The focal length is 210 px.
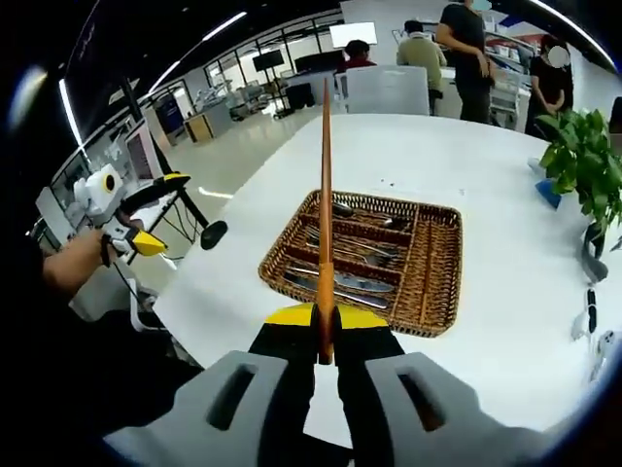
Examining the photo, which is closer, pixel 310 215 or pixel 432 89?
pixel 310 215

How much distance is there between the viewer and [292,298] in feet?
1.203

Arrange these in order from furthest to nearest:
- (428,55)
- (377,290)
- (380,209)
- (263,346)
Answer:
(428,55) → (380,209) → (377,290) → (263,346)

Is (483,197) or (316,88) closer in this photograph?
(483,197)

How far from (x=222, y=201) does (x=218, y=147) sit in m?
2.234

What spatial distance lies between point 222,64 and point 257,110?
6.582 feet

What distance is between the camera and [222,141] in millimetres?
4001

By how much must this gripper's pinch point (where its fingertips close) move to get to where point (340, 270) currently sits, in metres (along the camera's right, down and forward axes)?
(0.024, 0.048, 0.253)

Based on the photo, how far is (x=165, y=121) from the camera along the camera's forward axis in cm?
423.9

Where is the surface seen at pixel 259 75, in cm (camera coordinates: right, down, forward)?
(-173.5, -388.5, 450.0)

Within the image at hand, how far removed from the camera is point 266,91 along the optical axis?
4.789m

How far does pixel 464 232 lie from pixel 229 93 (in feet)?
19.331

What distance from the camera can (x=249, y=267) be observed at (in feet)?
1.458

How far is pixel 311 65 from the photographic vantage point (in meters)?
4.000

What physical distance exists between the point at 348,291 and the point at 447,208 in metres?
0.260

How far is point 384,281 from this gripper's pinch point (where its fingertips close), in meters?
0.243

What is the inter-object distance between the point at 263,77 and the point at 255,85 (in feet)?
1.105

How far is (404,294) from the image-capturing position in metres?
0.319

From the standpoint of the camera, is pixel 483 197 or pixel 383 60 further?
pixel 383 60

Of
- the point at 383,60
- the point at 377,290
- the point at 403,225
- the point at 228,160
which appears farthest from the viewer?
the point at 383,60

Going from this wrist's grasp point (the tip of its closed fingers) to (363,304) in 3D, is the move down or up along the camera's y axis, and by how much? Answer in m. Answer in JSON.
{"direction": "down", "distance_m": 0.095}

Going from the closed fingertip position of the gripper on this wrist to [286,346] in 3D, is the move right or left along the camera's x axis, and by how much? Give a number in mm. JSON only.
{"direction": "left", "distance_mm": 25}

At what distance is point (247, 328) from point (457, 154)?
0.781 meters

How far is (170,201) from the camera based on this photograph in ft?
1.553

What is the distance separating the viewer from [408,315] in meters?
0.291

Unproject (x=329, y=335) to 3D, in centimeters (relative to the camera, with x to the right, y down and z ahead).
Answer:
(0.4, 6.2, 9.5)

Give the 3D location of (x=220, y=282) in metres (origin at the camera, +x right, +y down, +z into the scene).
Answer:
(-0.242, 0.158, 0.428)
